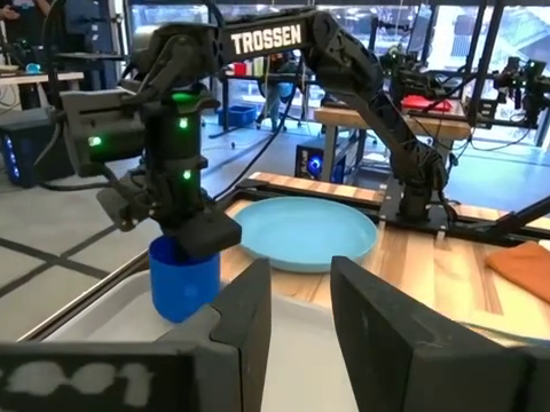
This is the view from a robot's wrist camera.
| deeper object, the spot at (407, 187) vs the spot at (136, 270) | the spot at (407, 187) |
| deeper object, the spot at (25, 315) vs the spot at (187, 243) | the spot at (25, 315) |
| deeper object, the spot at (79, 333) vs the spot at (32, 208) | the spot at (32, 208) |
